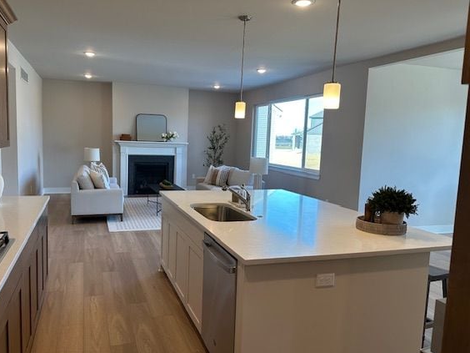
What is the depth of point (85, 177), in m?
5.660
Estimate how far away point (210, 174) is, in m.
7.473
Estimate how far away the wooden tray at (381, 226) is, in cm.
223.2
